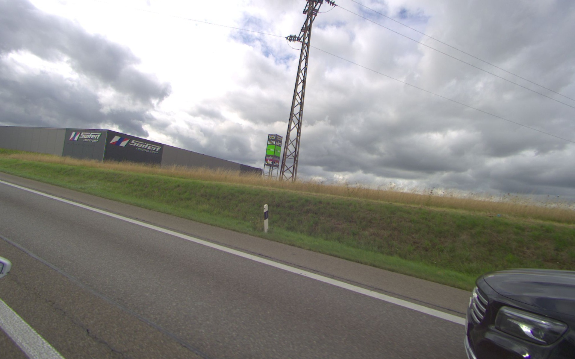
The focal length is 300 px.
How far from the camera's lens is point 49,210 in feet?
27.2

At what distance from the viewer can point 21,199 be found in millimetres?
9497

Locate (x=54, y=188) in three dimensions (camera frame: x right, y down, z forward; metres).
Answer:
(-11.57, 0.06, 14.57)

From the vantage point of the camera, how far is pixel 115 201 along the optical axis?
13.1m

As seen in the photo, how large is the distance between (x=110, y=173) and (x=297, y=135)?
1327 cm

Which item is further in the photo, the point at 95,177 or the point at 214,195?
the point at 95,177

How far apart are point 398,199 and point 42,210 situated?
12701 mm

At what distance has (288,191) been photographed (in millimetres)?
13962

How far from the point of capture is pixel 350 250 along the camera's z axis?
8289 millimetres

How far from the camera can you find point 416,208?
10949 mm

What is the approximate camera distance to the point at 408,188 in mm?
13796

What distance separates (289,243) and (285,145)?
1363cm

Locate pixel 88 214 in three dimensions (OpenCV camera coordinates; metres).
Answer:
(-5.80, 0.75, 8.57)

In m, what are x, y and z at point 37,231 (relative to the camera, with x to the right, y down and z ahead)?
(-4.95, 0.83, 5.83)

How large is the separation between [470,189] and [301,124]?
1129 cm

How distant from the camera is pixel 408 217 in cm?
1025

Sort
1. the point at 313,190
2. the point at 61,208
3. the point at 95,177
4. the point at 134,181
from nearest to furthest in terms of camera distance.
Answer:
the point at 61,208, the point at 313,190, the point at 134,181, the point at 95,177

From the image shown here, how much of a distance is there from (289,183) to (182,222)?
8055 mm

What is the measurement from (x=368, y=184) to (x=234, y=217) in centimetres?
736

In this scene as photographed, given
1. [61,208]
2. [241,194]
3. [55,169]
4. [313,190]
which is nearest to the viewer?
[61,208]

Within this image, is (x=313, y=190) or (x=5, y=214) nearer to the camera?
(x=5, y=214)

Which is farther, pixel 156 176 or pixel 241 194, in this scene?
pixel 156 176

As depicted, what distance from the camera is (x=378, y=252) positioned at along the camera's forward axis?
8410mm
